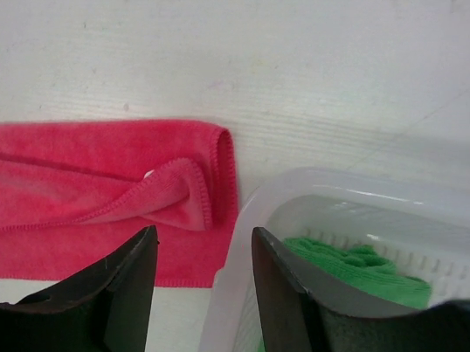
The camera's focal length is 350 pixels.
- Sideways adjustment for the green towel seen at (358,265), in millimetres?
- right 105 mm
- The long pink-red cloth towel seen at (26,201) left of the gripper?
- yes
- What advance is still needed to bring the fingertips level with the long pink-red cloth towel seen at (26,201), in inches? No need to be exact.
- ~4 in
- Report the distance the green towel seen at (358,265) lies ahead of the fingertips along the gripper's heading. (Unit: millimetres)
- ~31 mm
